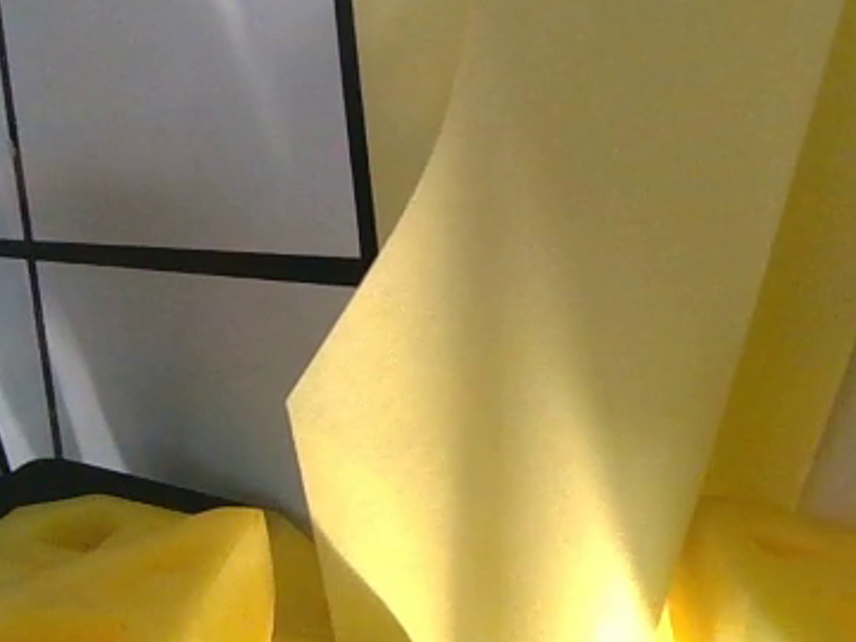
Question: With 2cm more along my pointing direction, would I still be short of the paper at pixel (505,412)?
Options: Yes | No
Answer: No

